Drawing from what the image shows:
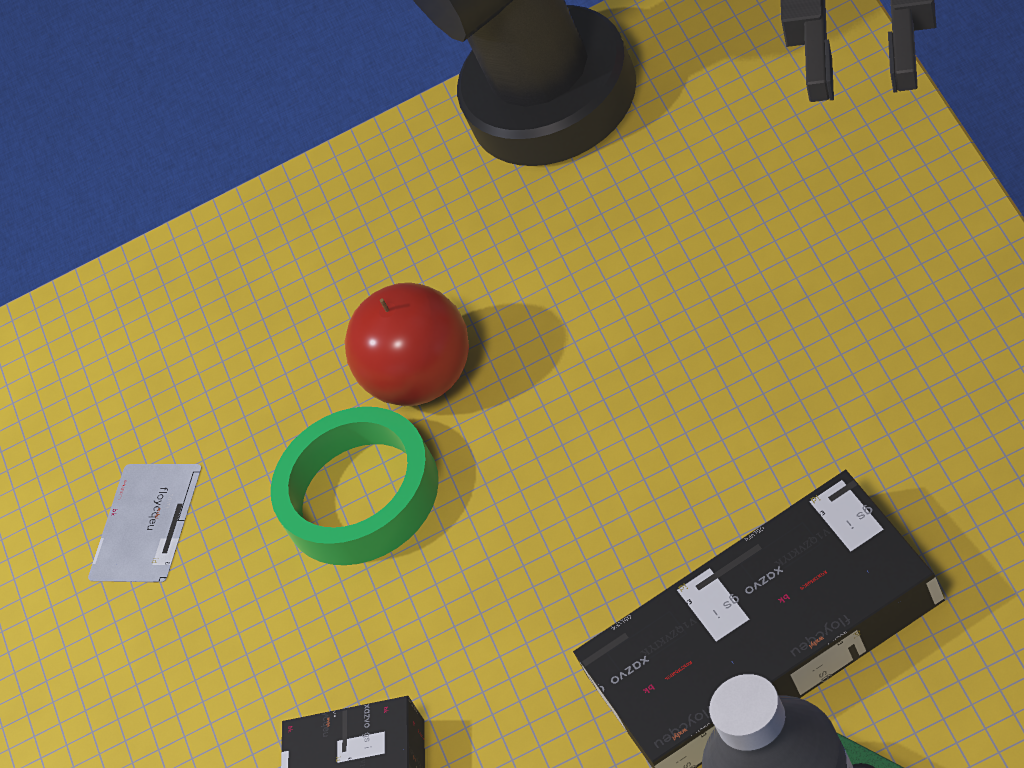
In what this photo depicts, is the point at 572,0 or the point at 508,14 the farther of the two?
the point at 572,0

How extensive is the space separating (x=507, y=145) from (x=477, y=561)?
30.0 centimetres

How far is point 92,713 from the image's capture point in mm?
1946

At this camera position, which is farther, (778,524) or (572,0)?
(572,0)

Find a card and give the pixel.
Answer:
(145,523)

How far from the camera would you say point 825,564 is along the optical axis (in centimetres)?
180.7

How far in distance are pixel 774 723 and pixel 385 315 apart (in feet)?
2.073

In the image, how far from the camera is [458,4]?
1.966m

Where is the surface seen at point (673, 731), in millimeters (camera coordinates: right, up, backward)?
(87, -188, -1774)

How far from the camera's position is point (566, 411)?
1967 mm

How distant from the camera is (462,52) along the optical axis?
3538mm

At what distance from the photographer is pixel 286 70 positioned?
3609 mm

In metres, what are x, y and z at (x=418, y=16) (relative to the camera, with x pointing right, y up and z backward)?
(-0.102, 0.403, -3.593)

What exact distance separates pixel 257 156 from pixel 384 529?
65.31 inches

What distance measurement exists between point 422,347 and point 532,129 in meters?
0.188

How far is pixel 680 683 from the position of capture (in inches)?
70.51

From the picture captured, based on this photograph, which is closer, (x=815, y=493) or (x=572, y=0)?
(x=815, y=493)

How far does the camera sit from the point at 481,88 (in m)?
2.100
